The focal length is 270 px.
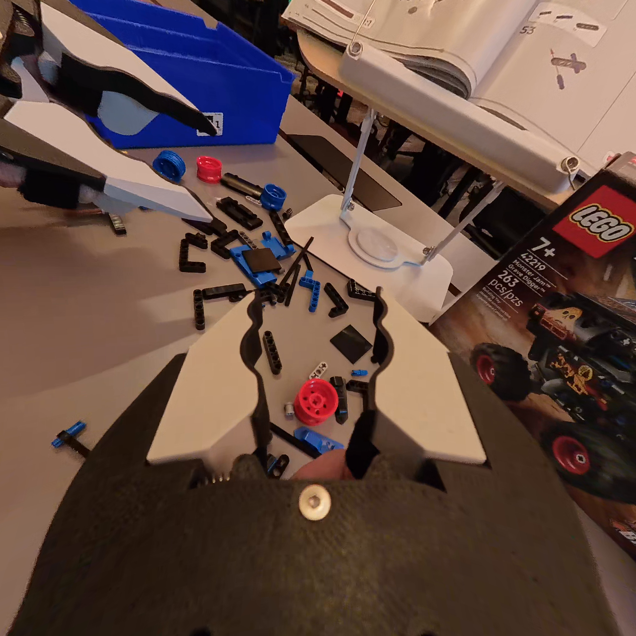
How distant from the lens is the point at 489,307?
0.706 feet

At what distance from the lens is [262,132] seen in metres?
0.449

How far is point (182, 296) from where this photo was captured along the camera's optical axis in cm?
23.9

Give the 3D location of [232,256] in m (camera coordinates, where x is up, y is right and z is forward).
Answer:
(0.065, -0.090, 0.281)

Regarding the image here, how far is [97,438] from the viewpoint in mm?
162

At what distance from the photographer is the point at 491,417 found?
7.0 cm

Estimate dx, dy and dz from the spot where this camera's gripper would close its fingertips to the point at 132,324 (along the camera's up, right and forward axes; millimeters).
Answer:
(-20, -146, 58)

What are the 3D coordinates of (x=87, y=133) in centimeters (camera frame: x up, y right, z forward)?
(10.1, -12.6, 14.6)

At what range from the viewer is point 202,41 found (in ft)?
1.522

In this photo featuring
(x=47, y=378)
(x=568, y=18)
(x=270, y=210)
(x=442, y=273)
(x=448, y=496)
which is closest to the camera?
(x=448, y=496)

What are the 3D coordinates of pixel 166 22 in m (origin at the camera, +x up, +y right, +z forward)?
(0.466, -0.238, 0.420)

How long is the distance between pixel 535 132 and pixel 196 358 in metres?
0.283

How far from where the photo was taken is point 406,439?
65 mm

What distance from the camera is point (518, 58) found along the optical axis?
0.668ft

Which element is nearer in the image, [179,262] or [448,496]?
[448,496]

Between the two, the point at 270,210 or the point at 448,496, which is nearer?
the point at 448,496

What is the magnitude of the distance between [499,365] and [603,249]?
11.1cm

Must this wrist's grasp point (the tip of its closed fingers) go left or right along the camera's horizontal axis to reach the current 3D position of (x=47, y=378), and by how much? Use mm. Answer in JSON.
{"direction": "left", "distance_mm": 175}

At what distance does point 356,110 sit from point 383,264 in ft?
10.172

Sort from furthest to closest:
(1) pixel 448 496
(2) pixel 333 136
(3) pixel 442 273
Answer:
1. (2) pixel 333 136
2. (3) pixel 442 273
3. (1) pixel 448 496

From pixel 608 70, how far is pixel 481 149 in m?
0.096

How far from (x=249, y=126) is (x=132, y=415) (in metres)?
0.491

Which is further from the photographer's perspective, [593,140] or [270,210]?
[270,210]

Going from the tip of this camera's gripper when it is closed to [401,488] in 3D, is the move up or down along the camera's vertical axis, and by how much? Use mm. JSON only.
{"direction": "down", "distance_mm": 48}

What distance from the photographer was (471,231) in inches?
49.78

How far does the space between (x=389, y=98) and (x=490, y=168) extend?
0.104 meters

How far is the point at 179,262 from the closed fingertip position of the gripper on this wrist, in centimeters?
16.6
